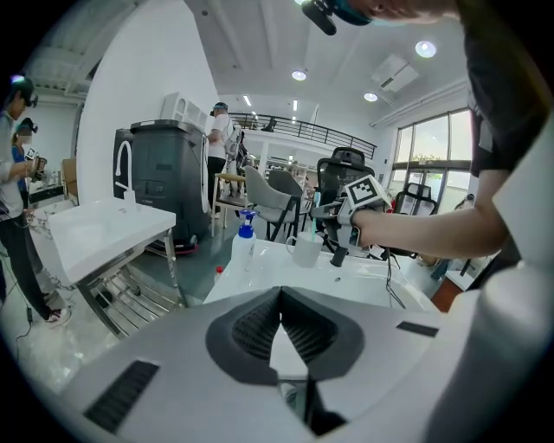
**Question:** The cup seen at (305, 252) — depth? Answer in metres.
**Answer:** About 0.38 m.

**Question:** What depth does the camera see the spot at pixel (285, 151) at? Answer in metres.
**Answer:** About 5.61 m.

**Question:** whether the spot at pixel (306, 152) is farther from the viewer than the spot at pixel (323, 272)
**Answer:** Yes.

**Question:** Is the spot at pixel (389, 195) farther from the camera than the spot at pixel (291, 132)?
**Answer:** No.

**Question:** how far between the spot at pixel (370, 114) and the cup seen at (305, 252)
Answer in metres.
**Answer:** About 7.24 m.

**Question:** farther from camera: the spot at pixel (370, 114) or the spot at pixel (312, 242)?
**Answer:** The spot at pixel (370, 114).

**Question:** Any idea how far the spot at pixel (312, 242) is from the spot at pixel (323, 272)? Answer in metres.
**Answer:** About 0.12 m.

